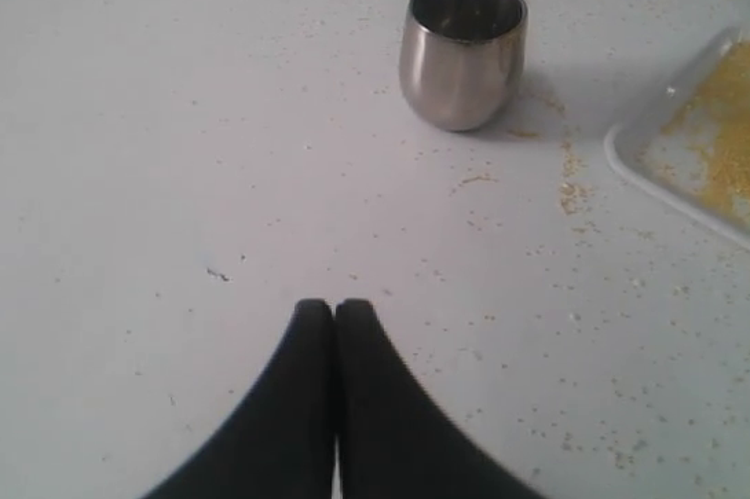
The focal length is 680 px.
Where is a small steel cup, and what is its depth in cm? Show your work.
Location: (460, 68)
Edge pixels: (402, 43), (523, 62)
Apparent size = √((523 - 402)² + (62 - 43)²) = 122 px
Actual size ≈ 7.0 cm
Depth = focal length · actual size / apparent size = 680 · 7.0 / 122 = 39.0 cm
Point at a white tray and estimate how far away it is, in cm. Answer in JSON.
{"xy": [637, 147], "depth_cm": 40.9}
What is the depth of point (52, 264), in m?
0.369
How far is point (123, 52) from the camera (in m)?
0.501
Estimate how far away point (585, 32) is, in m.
0.493
